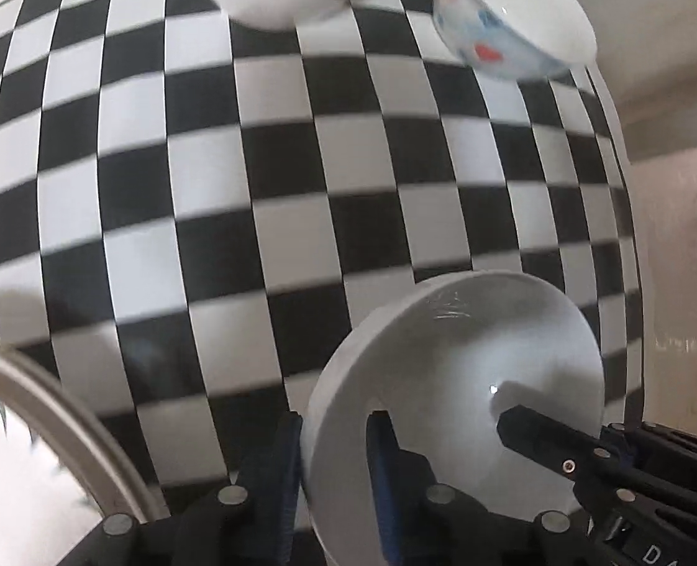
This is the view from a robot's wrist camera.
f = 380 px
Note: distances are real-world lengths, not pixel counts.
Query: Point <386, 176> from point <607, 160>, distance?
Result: 21.5 centimetres
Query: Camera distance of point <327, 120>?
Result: 19.0 centimetres
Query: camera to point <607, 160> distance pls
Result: 25.8 centimetres
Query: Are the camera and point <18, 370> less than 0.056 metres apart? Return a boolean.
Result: false
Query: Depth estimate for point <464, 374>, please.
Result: 14.3 centimetres
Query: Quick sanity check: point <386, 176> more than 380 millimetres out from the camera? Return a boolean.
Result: false
